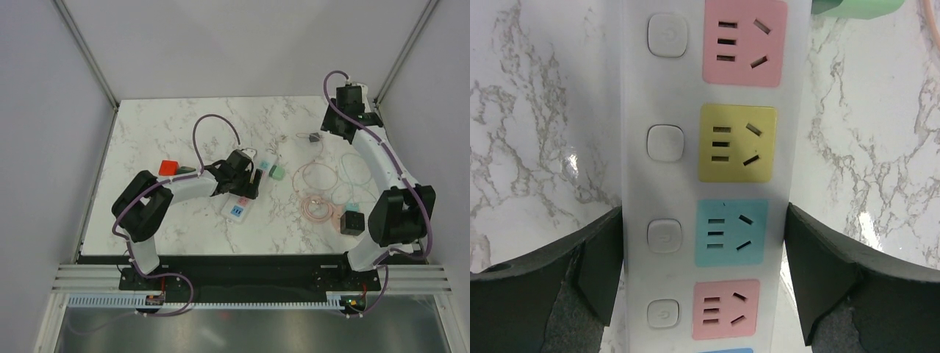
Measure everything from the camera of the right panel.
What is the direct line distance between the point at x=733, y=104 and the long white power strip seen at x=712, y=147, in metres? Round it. 0.02 metres
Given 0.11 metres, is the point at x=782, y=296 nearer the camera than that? No
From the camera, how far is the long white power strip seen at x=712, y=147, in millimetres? 119 millimetres
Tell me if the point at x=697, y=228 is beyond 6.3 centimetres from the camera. Yes
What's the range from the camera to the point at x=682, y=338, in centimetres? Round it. 14 centimetres
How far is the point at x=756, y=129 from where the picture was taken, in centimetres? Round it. 12 centimetres
